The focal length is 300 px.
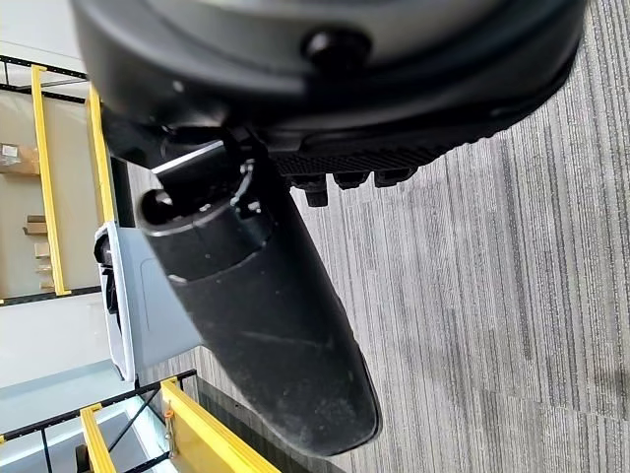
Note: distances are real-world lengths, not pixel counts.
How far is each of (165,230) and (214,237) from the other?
0.011 meters

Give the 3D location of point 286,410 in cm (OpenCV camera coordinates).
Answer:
(-0.7, 4.5, 8.1)

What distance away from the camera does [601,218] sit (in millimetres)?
464

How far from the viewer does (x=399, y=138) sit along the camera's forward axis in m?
0.068

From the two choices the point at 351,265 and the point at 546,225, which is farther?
the point at 351,265

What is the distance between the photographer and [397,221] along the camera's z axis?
2.395 ft

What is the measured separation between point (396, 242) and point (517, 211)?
0.262m

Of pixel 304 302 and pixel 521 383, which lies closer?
pixel 304 302

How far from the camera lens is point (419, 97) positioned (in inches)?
2.23

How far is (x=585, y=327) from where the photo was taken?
491 millimetres

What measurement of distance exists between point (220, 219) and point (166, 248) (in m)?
0.015

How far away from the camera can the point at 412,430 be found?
2.478 ft

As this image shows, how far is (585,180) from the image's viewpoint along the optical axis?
18.44 inches

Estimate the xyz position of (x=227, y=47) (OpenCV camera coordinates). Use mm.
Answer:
(-13, -31, 47)

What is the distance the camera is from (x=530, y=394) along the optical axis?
55.7cm

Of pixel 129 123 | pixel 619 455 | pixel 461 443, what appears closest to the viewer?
pixel 129 123

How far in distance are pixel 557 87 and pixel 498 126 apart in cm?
1.2
